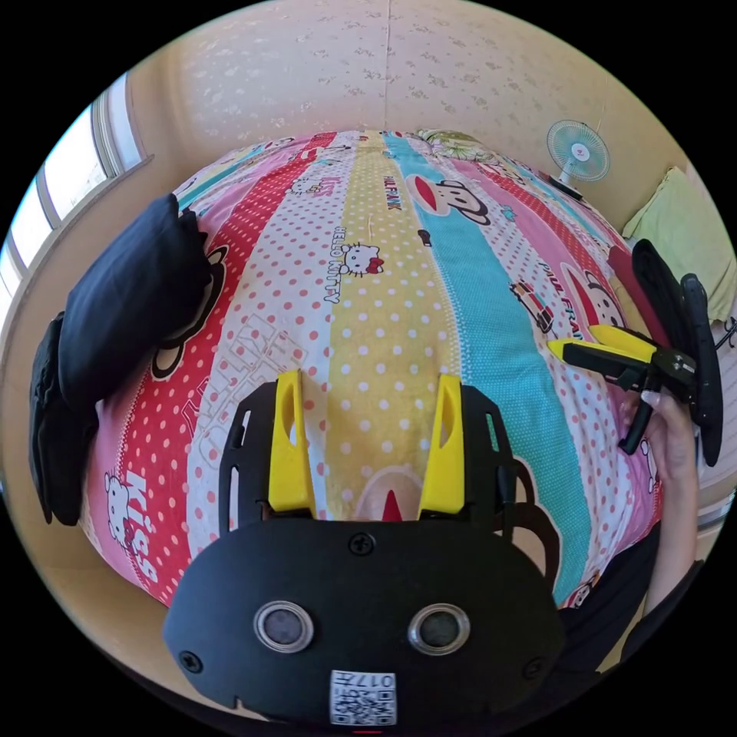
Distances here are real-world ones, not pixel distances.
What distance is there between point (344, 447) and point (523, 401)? 7.0 inches
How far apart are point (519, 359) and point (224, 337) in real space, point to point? 12.7 inches
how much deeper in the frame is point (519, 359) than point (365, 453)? 1.9 inches
